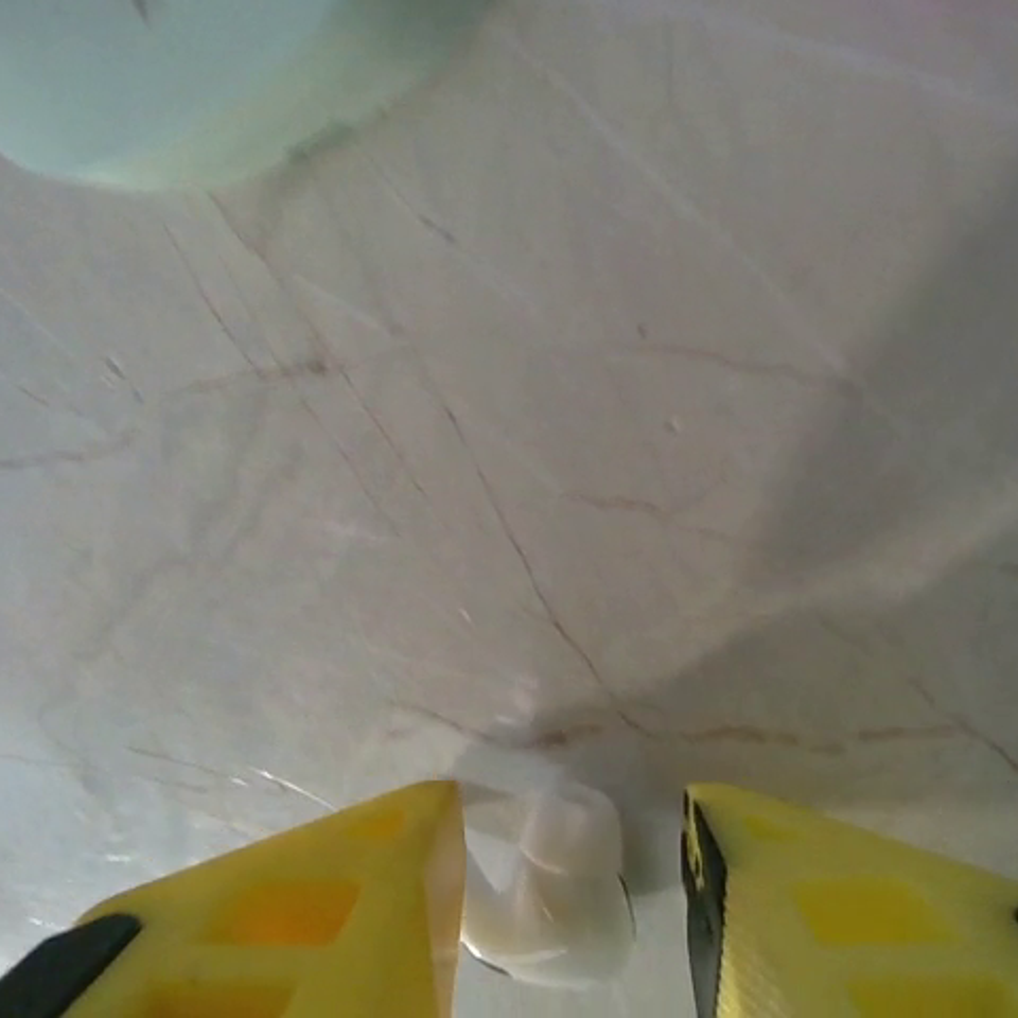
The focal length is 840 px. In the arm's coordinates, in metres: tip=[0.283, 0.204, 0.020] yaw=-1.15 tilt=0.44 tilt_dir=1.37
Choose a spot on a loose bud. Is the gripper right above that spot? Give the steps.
Loose bud: at (543, 887)
Spot straight below the gripper: (597, 787)
Error right in the image ≈ -0.005 m
Error up in the image ≈ -0.011 m
Image right, in the arm's axes = (cos(yaw), sin(yaw)) = (cos(-1.15), sin(-1.15)) = (0.408, -0.913)
Image up, in the arm's axes = (-sin(yaw), cos(yaw)) = (0.913, 0.408)
Move = error right * image right + error up * image up = -0.005 * (0.408, -0.913) + (-0.011) * (0.913, 0.408) = (-0.012, 0.000) m
Goal = tip + move = (0.283, 0.204) + (-0.012, 0.000) = (0.271, 0.204) m
Length of the move = sqrt((-0.012)^2 + 0.000^2) = 0.012 m
Lined up (within 0.02 m)? 0.012 < 0.02, so yes
